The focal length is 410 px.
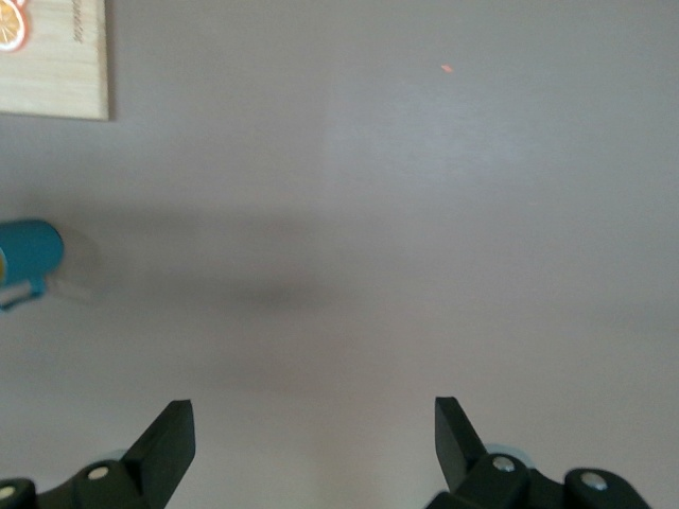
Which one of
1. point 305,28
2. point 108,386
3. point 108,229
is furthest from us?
point 108,386

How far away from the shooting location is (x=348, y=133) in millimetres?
497

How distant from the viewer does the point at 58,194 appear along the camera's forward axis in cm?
52.9

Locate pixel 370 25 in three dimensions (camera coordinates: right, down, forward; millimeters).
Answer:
(33, -266, 471)

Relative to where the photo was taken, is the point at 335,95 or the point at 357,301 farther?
the point at 357,301

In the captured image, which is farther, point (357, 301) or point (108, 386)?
point (108, 386)

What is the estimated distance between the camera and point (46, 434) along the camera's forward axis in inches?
23.84

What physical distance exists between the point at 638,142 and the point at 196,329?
604 mm

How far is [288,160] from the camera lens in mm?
507

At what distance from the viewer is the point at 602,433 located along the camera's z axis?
0.56 m

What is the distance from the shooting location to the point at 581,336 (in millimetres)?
536

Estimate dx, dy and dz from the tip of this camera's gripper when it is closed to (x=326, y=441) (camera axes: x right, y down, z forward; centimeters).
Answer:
(-1.2, 20.7, 42.3)

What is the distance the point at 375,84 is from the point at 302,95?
0.09m

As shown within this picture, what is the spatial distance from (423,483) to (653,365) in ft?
1.15

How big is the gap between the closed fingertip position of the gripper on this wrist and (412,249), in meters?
0.38

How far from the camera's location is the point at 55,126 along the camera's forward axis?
0.51 m

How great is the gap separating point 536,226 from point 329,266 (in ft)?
0.87

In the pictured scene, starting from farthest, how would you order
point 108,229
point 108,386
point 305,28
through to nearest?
point 108,386, point 108,229, point 305,28

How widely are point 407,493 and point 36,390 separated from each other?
1.844ft

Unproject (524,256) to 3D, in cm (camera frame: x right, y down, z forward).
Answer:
(23.1, 0.0, 51.8)

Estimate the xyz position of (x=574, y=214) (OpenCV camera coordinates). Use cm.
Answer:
(28.8, -5.1, 50.5)

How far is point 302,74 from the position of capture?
48.6cm

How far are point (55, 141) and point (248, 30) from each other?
0.28 metres

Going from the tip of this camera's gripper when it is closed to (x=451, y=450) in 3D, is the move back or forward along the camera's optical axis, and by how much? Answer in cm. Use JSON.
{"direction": "back", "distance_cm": 3.8}

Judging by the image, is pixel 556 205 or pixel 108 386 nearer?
pixel 556 205

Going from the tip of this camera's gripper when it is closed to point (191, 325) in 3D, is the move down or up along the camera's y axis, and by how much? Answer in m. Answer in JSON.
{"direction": "down", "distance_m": 0.034}

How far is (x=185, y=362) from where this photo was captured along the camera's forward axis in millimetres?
571
